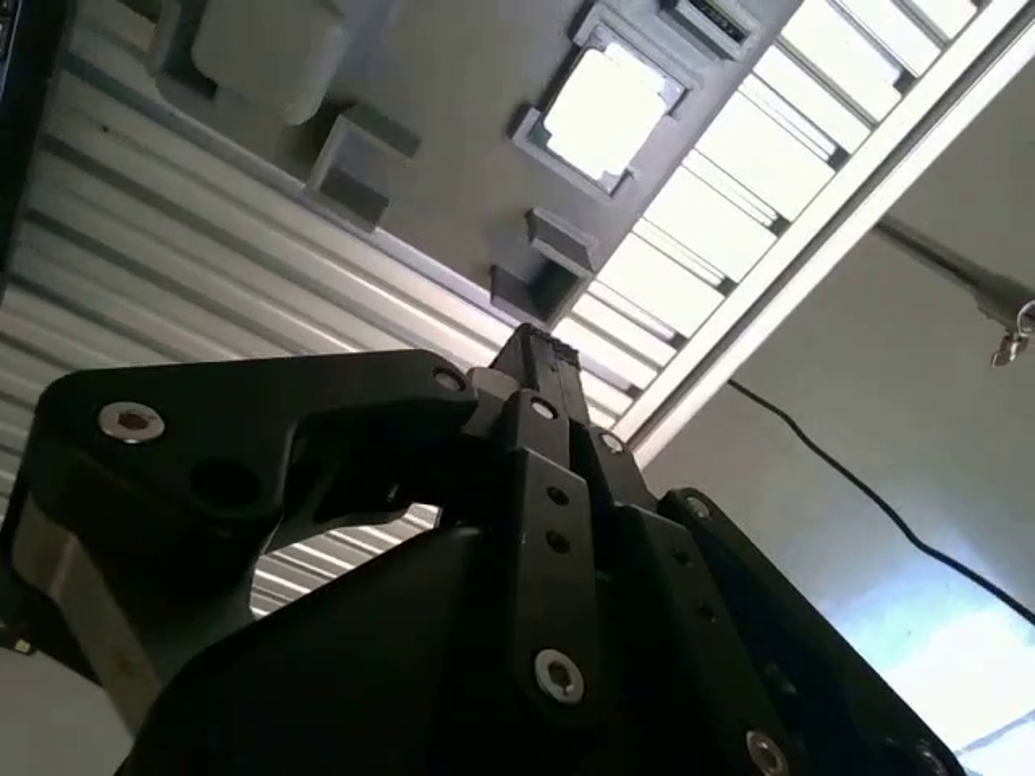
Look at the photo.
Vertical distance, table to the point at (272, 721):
28 cm
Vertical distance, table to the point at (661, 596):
26 cm
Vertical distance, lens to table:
32 cm
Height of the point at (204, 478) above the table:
26 cm
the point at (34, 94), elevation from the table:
2 cm
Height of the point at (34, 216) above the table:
0 cm
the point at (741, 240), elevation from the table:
0 cm
